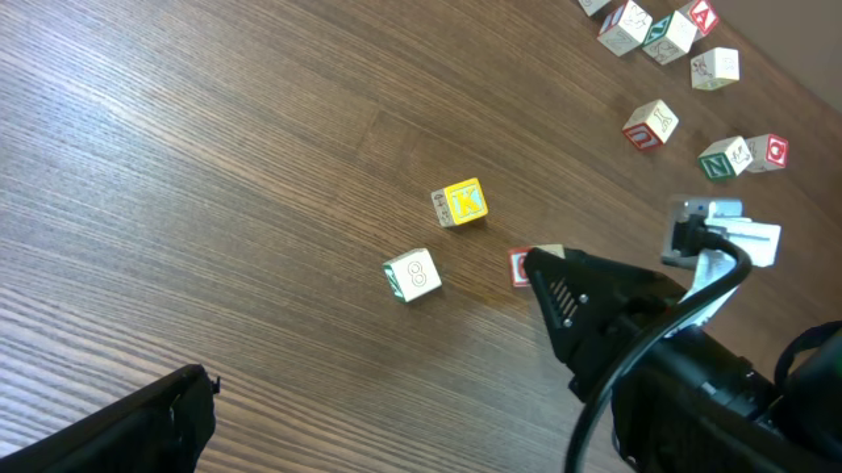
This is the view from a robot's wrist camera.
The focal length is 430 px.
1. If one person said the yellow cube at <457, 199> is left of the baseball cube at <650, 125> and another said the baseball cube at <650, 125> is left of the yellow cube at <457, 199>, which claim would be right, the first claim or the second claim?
the first claim
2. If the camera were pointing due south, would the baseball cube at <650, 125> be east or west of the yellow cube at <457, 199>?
west
